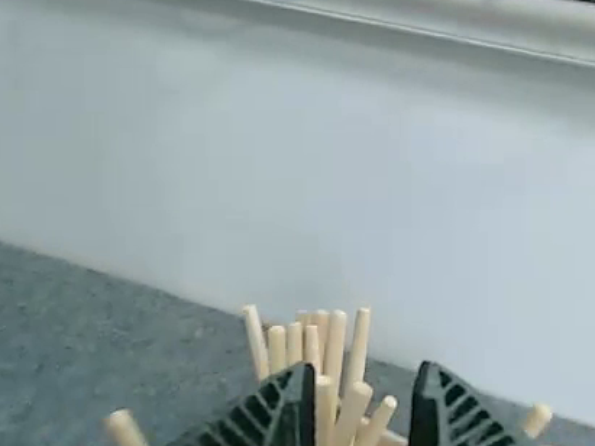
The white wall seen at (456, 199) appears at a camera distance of 0.396 metres.
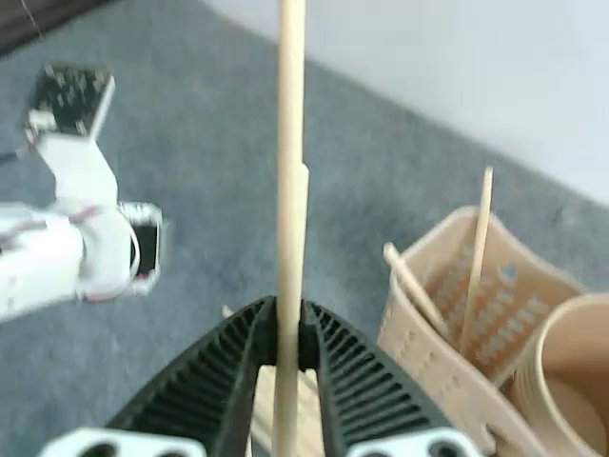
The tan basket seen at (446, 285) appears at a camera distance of 0.303 metres.
